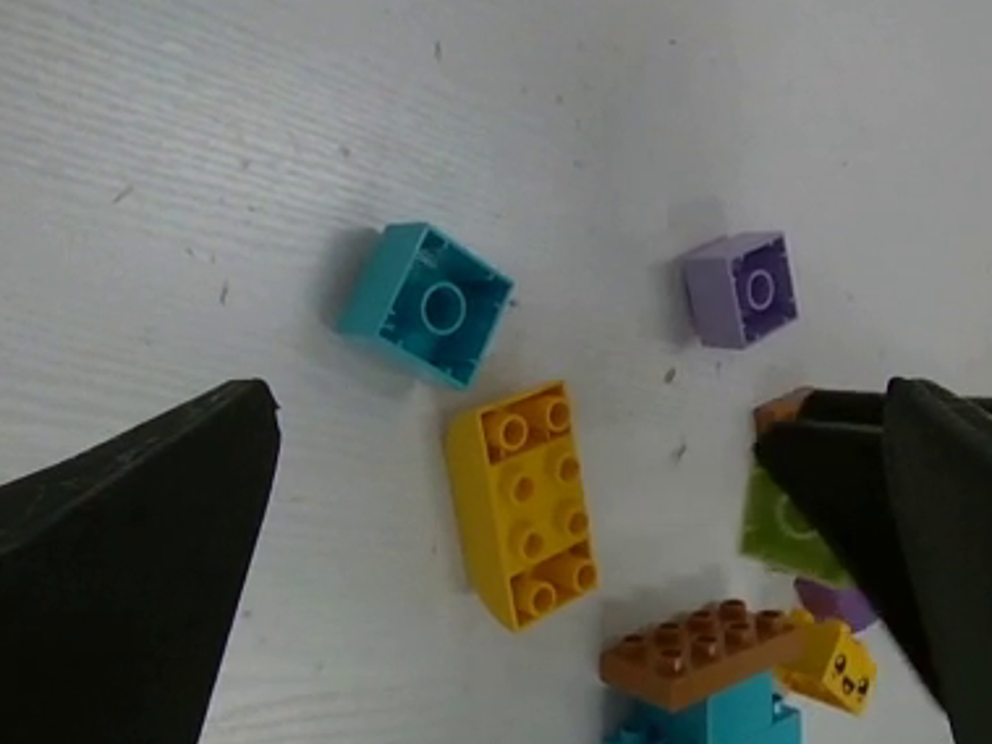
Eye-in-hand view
<question>If the purple lego at <742, 294> slid into the yellow lego at <514, 459>, which way would the yellow lego at <514, 459> get knocked from the camera's view, left or right? Answer in JSON.</question>
<answer>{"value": "left"}</answer>
<question>Putting the teal lego at <427, 302> and the purple lego at <742, 294> in a lunchbox without changing their sideways order in the image, on which side does the purple lego at <742, 294> end up: left or right? Answer in JSON.</question>
<answer>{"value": "right"}</answer>
<question>Which edge of the teal lego at <427, 302>, right or left as the camera sees it, should a person grab to hold it at the end nearest the gripper? Answer in JSON.</question>
<answer>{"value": "right"}</answer>
